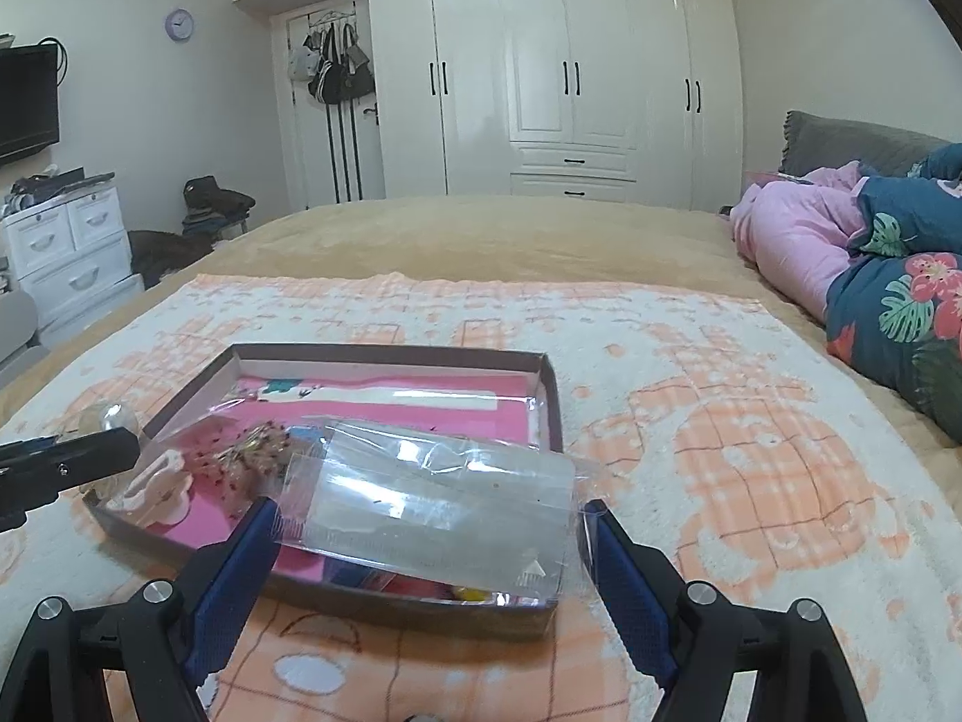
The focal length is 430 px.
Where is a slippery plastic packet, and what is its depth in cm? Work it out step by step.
Position in the image: (435, 507)
Opposite edges: (428, 579), (451, 437)
Size in pixels = sqrt((451 - 428)**2 + (579 - 437)**2) = 144 px
Real size ~ 3.9 cm
Depth = focal length * real size / size in pixels = 430 * 3.9 / 144 = 11.6 cm
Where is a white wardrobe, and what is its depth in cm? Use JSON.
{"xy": [528, 73], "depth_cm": 195.8}
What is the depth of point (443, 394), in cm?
36.2
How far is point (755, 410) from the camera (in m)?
0.303
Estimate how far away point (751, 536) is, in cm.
20.1
